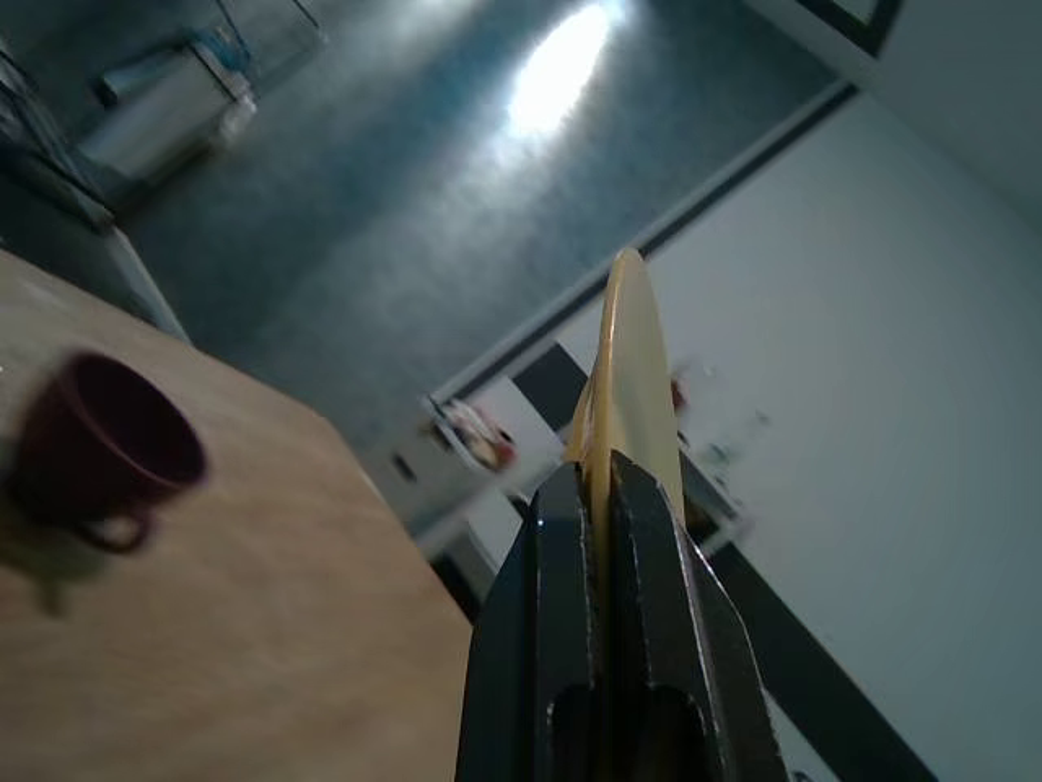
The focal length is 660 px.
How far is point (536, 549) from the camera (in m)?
0.08
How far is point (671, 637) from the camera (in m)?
0.07
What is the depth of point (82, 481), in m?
0.32
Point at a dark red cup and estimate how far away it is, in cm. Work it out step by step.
Position in the image: (100, 450)
Edge pixels: (41, 518), (160, 393)
Span in the image = sqrt((160 - 41)**2 + (518 - 393)**2) = 173 px
True span ~ 8.9 cm
Depth = focal length * true span / span in the image = 660 * 8.9 / 173 = 34.0 cm
